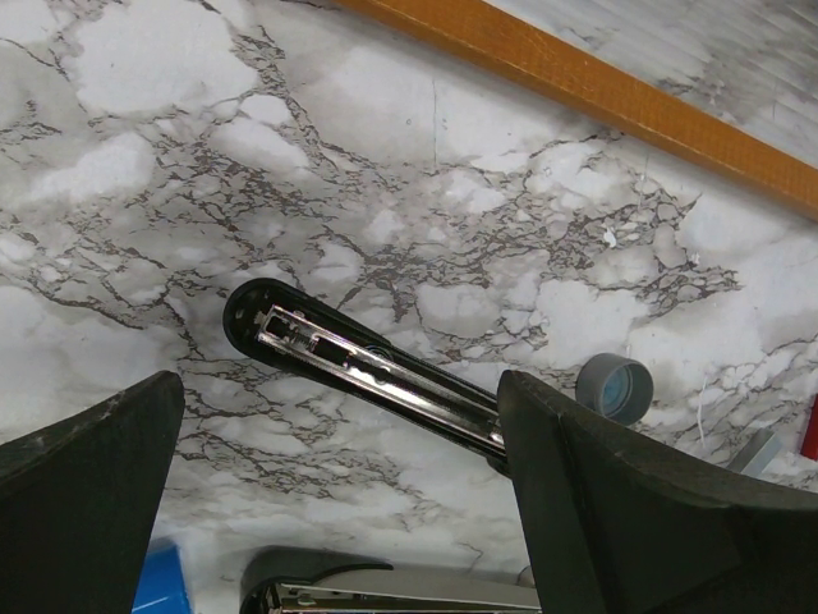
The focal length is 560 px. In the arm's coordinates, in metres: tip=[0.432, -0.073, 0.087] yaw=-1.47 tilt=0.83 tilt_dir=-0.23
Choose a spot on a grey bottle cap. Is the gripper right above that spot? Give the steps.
Grey bottle cap: pixel (614, 384)
Going straight down, the gripper lands at: (295, 349)
Offset right in the image ≈ 0.148 m
Offset up in the image ≈ -0.024 m
Image right, in the arm's axes = (cos(yaw), sin(yaw)) = (cos(-1.47), sin(-1.47)) = (0.101, -0.995)
Image up, in the arm's axes = (-sin(yaw), cos(yaw)) = (0.995, 0.101)
Move = offset right × image right + offset up × image up = 0.148 × (0.101, -0.995) + (-0.024) × (0.995, 0.101) = (-0.009, -0.150) m
Goal = tip + move = (0.432, -0.073) + (-0.009, -0.150) = (0.423, -0.223) m
Distance to move = √((-0.009)² + (-0.150)²) = 0.150 m
Lined up (within 0.02 m)? 0.150 ≥ 0.02, so no
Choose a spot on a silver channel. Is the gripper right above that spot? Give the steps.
Silver channel: pixel (456, 418)
Going straight down, the gripper lands at: (295, 349)
Offset right in the image ≈ 0.061 m
Offset up in the image ≈ -0.029 m
Image right, in the arm's axes = (cos(yaw), sin(yaw)) = (cos(-1.47), sin(-1.47)) = (0.101, -0.995)
Image up, in the arm's axes = (-sin(yaw), cos(yaw)) = (0.995, 0.101)
Move = offset right × image right + offset up × image up = 0.061 × (0.101, -0.995) + (-0.029) × (0.995, 0.101) = (-0.023, -0.064) m
Goal = tip + move = (0.432, -0.073) + (-0.023, -0.064) = (0.409, -0.137) m
Distance to move = √((-0.023)² + (-0.064)²) = 0.068 m
Lined up (within 0.02 m)? 0.068 ≥ 0.02, so no
